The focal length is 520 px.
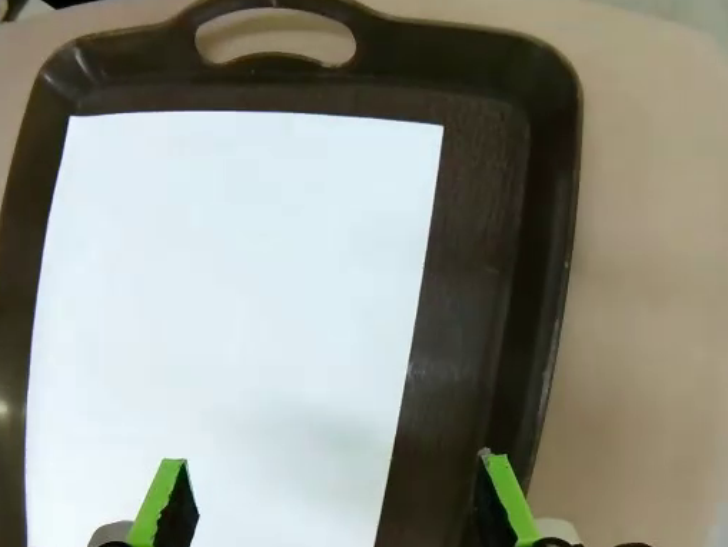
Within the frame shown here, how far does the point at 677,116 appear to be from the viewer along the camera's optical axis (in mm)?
208

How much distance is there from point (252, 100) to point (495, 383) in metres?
0.17

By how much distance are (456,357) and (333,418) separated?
5.9cm

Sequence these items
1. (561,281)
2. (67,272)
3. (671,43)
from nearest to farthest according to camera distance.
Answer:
1. (561,281)
2. (671,43)
3. (67,272)

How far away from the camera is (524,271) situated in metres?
0.20

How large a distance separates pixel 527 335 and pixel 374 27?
5.76 inches

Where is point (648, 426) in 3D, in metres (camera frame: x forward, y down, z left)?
(0.197, 0.064, -0.126)

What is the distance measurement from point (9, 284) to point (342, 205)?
0.19 m

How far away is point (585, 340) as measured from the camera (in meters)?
0.21

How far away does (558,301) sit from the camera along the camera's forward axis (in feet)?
0.60

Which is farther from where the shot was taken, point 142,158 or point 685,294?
point 142,158

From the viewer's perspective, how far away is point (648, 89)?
0.21 metres

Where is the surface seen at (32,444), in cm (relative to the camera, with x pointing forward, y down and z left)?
(24.8, 9.8, 19.4)

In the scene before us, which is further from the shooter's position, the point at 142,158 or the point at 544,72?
the point at 142,158

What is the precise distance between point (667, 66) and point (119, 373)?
31.6 cm

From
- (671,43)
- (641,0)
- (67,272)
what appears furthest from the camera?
(641,0)

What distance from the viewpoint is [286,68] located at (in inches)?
9.31

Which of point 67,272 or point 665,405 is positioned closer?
point 665,405

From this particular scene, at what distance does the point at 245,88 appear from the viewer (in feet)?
0.79

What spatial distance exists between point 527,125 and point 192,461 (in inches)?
8.62

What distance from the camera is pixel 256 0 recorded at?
0.21m

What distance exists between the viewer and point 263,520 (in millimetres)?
219

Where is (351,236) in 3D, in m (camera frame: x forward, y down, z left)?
(0.224, -0.016, 0.005)
